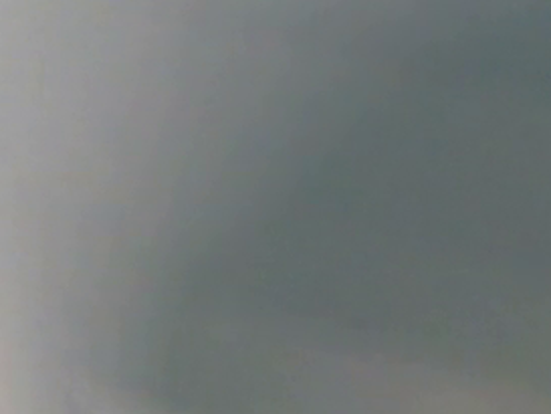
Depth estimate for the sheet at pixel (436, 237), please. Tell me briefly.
Around 3.4 inches.
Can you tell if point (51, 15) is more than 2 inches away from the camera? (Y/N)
Y.
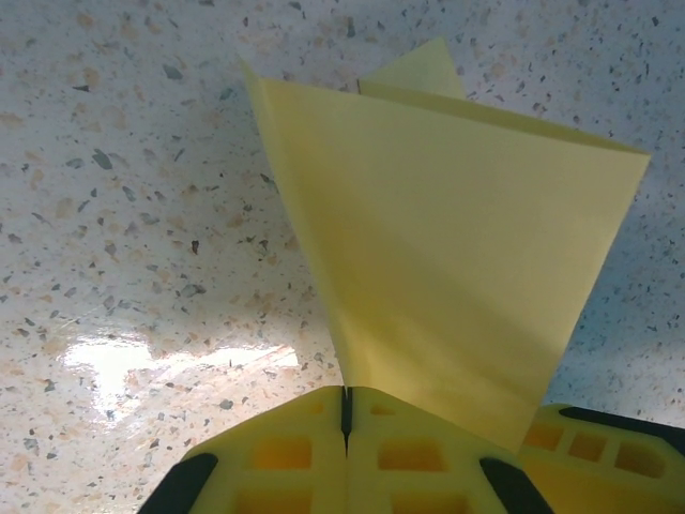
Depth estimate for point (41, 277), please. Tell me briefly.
Around 4.0 inches.
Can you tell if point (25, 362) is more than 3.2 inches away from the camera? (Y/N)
Y.
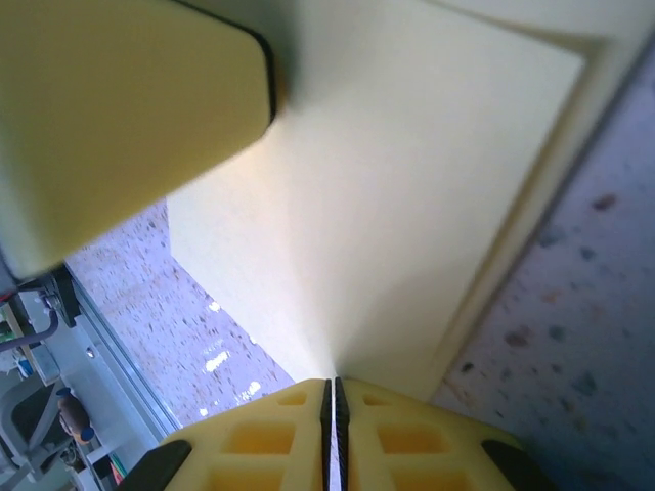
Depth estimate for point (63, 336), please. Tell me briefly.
Around 17.5 inches.
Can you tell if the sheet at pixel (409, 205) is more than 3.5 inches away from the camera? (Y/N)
N.
